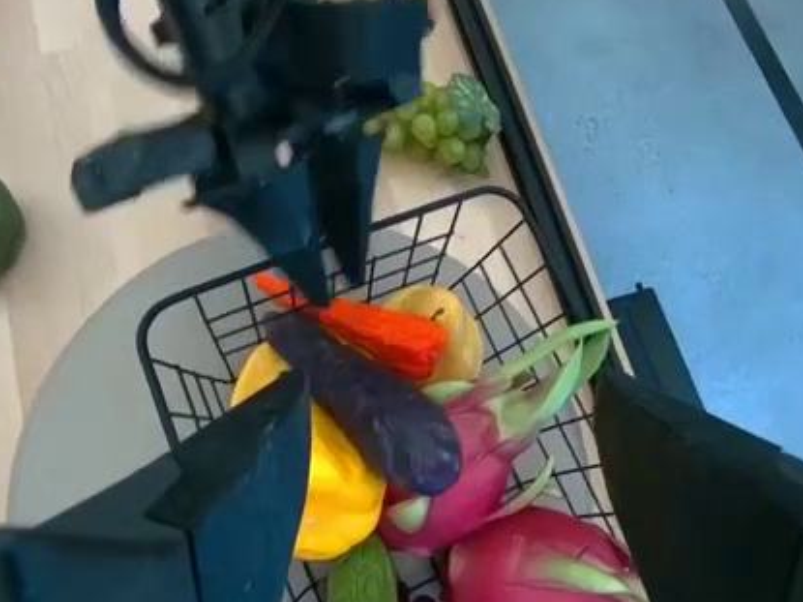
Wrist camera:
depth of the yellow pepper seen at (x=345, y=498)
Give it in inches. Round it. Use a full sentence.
The range from the camera to the yellow pepper seen at (x=345, y=498) is 12 inches.
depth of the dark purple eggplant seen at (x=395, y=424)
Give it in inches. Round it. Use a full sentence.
The range from the camera to the dark purple eggplant seen at (x=395, y=424) is 11 inches.
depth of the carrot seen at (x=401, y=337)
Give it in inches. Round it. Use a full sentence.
The range from the camera to the carrot seen at (x=401, y=337) is 14 inches.
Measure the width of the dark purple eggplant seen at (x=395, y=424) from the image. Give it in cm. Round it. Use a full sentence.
Side to side, the width of the dark purple eggplant seen at (x=395, y=424) is about 4 centimetres.
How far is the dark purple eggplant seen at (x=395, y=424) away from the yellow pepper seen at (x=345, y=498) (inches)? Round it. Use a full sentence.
The estimated distance from the yellow pepper seen at (x=345, y=498) to the dark purple eggplant seen at (x=395, y=424) is 2 inches.
